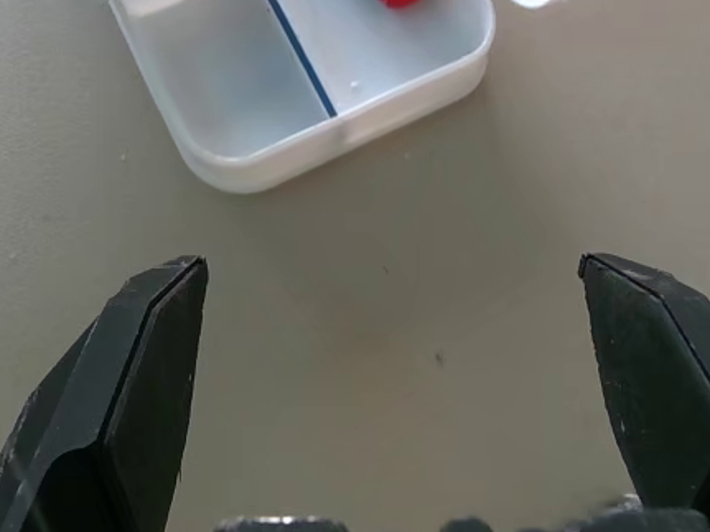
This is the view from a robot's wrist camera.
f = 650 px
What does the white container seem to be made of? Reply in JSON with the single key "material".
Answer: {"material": "plastic"}
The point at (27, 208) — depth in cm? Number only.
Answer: 16.9
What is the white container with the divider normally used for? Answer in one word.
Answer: Storage
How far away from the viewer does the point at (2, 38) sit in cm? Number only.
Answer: 18.0
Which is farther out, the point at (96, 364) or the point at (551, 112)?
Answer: point at (551, 112)
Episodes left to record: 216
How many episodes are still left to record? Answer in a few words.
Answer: 216 episodes
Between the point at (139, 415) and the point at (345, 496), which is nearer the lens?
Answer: point at (139, 415)
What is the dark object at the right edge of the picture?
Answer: It is one of the gripper's black fingers.
